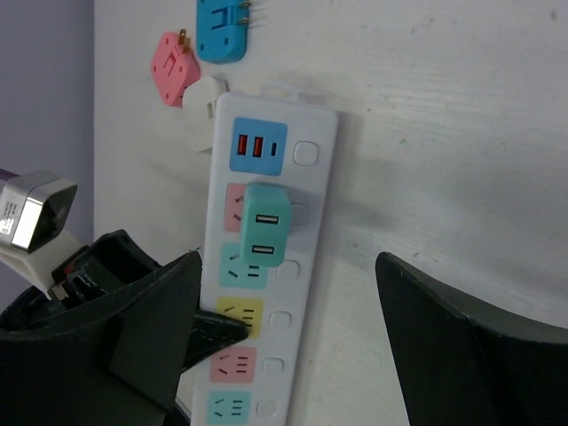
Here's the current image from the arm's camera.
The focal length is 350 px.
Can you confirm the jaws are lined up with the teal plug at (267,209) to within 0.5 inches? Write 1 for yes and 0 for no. 0
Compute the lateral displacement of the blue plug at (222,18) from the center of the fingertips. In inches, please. 2.2 inches left
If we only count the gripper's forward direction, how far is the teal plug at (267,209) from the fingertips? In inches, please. Approximately 2.1 inches
